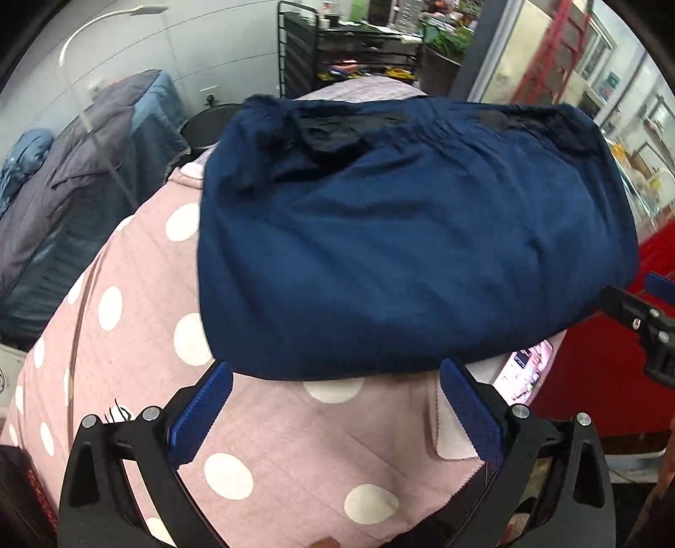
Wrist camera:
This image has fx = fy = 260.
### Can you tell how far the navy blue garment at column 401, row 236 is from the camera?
200 millimetres

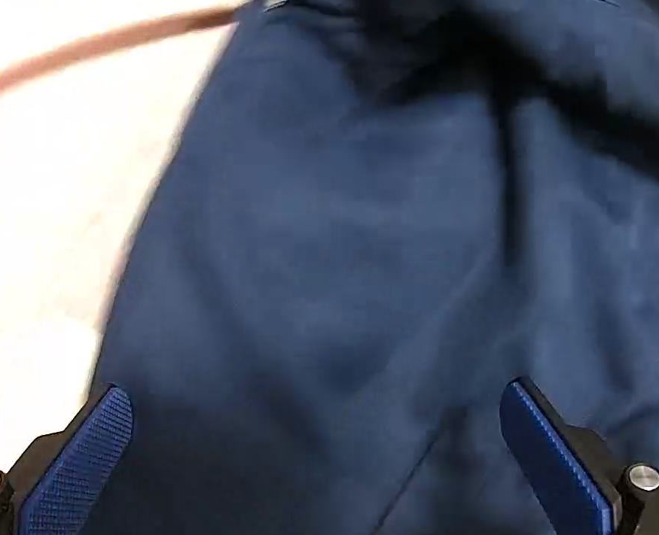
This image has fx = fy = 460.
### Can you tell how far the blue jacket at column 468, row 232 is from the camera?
152 millimetres

